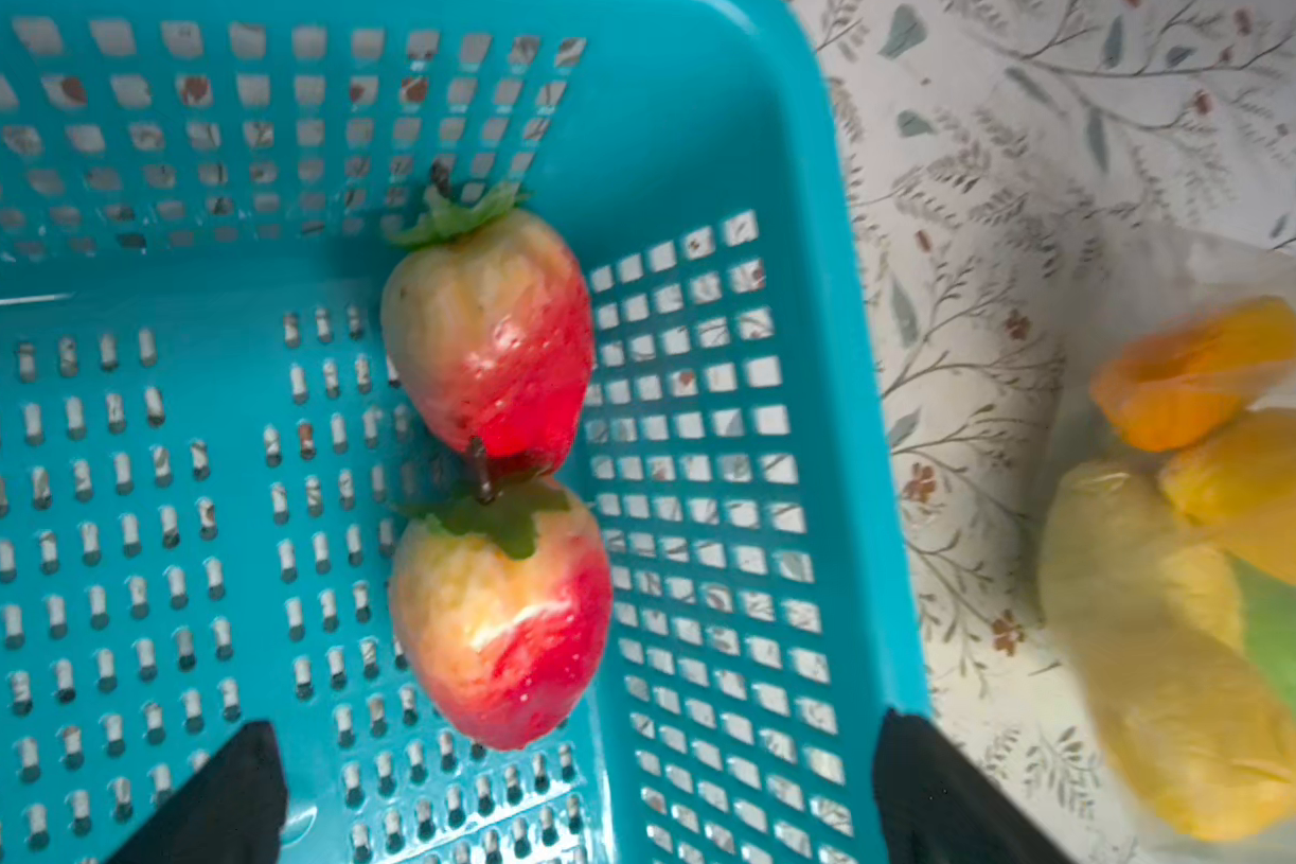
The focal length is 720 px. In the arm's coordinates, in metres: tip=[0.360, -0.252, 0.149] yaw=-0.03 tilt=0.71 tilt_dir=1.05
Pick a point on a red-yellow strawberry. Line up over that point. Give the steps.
Red-yellow strawberry: at (498, 582)
Going straight down, the gripper lands at: (438, 630)
Gap right in the image: about 0.013 m
Gap up in the image: about 0.010 m
Image right, in the arm's axes = (cos(yaw), sin(yaw)) = (cos(-0.03), sin(-0.03)) = (1.000, -0.030)
Image up, in the arm's axes = (-sin(yaw), cos(yaw)) = (0.030, 1.000)
Move = gap right * image right + gap up * image up = 0.013 * (1.000, -0.030) + 0.010 * (0.030, 1.000) = (0.013, 0.010) m
Goal = tip + move = (0.360, -0.252) + (0.013, 0.010) = (0.373, -0.242) m
Length of the move = sqrt(0.013^2 + 0.010^2) = 0.016 m
Lined up before moving (within 0.02 m)? 0.016 < 0.02, so yes
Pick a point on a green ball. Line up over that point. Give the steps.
Green ball: at (1290, 639)
Going straight down, the gripper lands at: (438, 630)
Gap right in the image: about 0.275 m
Gap up in the image: about -0.018 m
Image right, in the arm's axes = (cos(yaw), sin(yaw)) = (cos(-0.03), sin(-0.03)) = (1.000, -0.030)
Image up, in the arm's axes = (-sin(yaw), cos(yaw)) = (0.030, 1.000)
Move = gap right * image right + gap up * image up = 0.275 * (1.000, -0.030) + (-0.018) * (0.030, 1.000) = (0.274, -0.026) m
Goal = tip + move = (0.360, -0.252) + (0.274, -0.026) = (0.634, -0.278) m
Length of the move = sqrt(0.274^2 + (-0.026)^2) = 0.275 m
Lined up before moving (within 0.02 m)? 0.275 >= 0.02, so no
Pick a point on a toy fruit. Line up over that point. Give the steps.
Toy fruit: at (1176, 384)
Going straight down, the gripper lands at: (438, 630)
Gap right in the image: about 0.260 m
Gap up in the image: about 0.063 m
Image right, in the arm's axes = (cos(yaw), sin(yaw)) = (cos(-0.03), sin(-0.03)) = (1.000, -0.030)
Image up, in the arm's axes = (-sin(yaw), cos(yaw)) = (0.030, 1.000)
Move = gap right * image right + gap up * image up = 0.260 * (1.000, -0.030) + 0.063 * (0.030, 1.000) = (0.262, 0.055) m
Goal = tip + move = (0.360, -0.252) + (0.262, 0.055) = (0.622, -0.197) m
Length of the move = sqrt(0.262^2 + 0.055^2) = 0.268 m
Lined up before moving (within 0.02 m)? 0.268 >= 0.02, so no
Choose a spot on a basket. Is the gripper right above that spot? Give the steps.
Basket: at (11, 123)
Going straight down, the gripper lands at: (438, 630)
Gap right in the image: about -0.086 m
Gap up in the image: about 0.094 m
Image right, in the arm's axes = (cos(yaw), sin(yaw)) = (cos(-0.03), sin(-0.03)) = (1.000, -0.030)
Image up, in the arm's axes = (-sin(yaw), cos(yaw)) = (0.030, 1.000)
Move = gap right * image right + gap up * image up = -0.086 * (1.000, -0.030) + 0.094 * (0.030, 1.000) = (-0.083, 0.097) m
Goal = tip + move = (0.360, -0.252) + (-0.083, 0.097) = (0.277, -0.155) m
Length of the move = sqrt((-0.083)^2 + 0.097^2) = 0.128 m
Lined up (within 0.02 m)? 0.128 >= 0.02, so no
